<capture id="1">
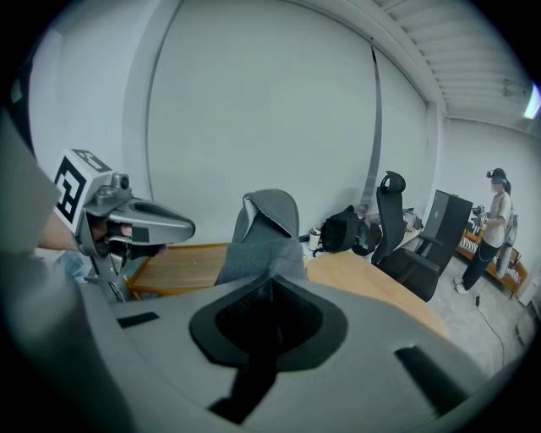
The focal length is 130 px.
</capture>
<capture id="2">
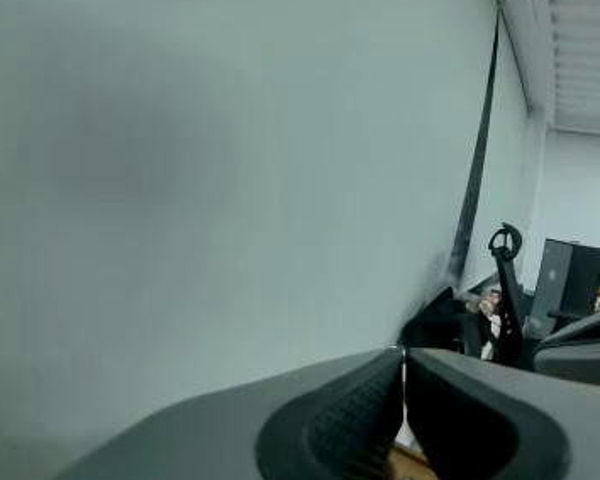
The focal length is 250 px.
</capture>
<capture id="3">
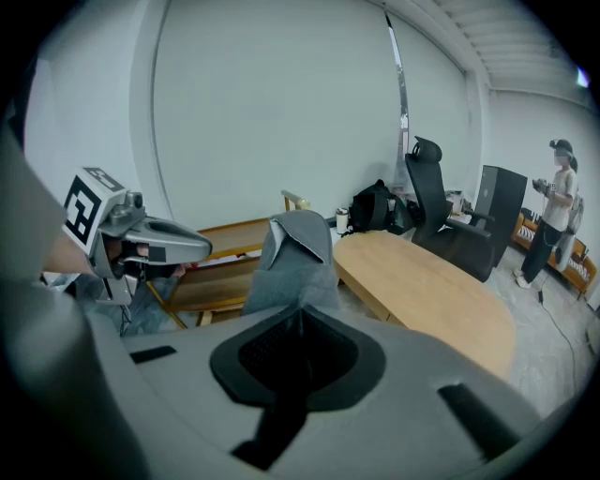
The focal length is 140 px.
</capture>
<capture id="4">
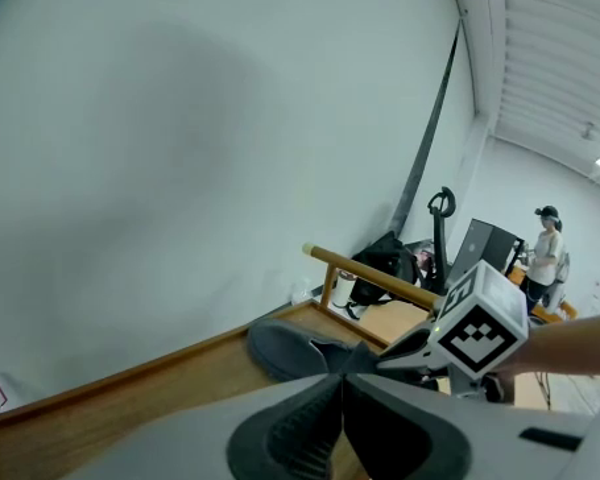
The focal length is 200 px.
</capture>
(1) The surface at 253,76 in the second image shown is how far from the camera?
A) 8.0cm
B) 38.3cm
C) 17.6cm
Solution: B
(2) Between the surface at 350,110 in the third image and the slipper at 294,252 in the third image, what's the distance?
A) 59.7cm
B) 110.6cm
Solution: B
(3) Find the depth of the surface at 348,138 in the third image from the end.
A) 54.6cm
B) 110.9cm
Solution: A
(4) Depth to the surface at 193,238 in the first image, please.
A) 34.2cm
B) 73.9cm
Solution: B
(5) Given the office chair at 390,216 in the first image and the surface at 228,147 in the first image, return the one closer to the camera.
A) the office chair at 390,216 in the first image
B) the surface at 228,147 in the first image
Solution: B
